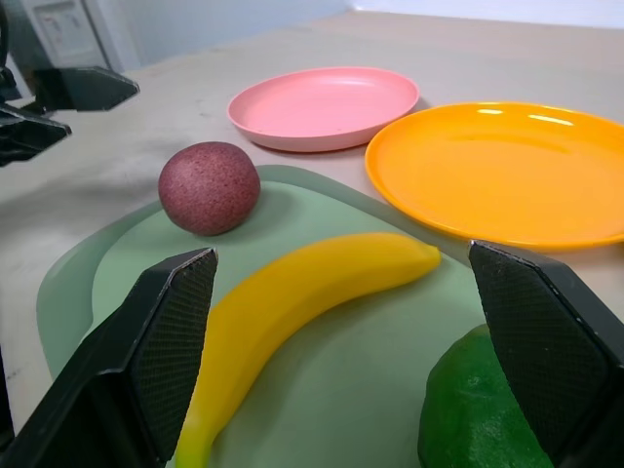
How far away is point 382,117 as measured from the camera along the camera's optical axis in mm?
374

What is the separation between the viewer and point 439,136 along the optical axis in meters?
0.33

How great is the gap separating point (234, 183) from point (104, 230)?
12.0 centimetres

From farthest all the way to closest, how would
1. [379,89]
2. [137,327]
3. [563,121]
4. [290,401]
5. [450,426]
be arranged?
1. [379,89]
2. [563,121]
3. [290,401]
4. [450,426]
5. [137,327]

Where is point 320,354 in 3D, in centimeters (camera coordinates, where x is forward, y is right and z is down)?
(17.6, 0.6, 5.5)

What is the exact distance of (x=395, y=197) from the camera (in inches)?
10.31

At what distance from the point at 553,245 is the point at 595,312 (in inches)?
6.01

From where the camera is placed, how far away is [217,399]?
5.73 inches

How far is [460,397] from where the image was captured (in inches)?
4.47

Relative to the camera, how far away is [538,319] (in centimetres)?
7.3

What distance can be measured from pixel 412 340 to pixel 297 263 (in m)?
0.07

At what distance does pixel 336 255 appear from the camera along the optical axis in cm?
19.5

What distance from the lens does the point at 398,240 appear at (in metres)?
0.20

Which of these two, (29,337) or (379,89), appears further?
(379,89)

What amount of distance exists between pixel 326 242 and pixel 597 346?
5.81 inches

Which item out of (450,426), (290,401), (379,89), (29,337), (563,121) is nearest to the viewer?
(450,426)

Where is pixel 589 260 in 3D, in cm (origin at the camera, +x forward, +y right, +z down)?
(20.0, 14.8, 1.4)

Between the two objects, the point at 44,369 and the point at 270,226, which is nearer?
the point at 44,369

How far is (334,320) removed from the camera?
7.47 inches

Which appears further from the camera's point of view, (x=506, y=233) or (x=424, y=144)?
(x=424, y=144)

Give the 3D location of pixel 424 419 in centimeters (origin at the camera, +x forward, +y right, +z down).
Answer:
(12.2, 3.8, 6.0)

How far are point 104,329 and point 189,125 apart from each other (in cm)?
41.4

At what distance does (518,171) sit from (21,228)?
0.38 meters
